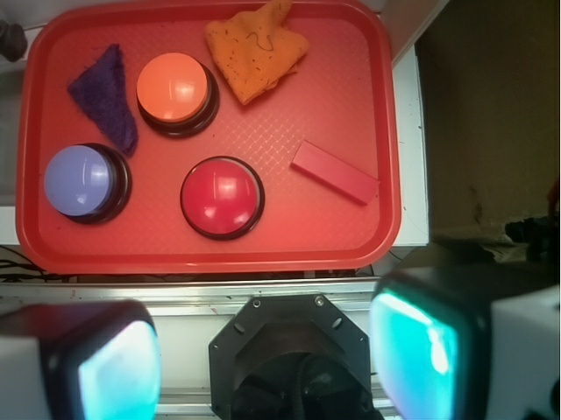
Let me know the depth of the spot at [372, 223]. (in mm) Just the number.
317
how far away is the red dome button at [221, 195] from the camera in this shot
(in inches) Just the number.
11.3
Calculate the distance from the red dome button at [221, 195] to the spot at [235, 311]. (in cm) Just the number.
12.0
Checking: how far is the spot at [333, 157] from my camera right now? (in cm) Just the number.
29.8
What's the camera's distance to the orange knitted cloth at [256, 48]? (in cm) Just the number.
30.0
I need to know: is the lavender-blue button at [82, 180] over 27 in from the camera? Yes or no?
No.
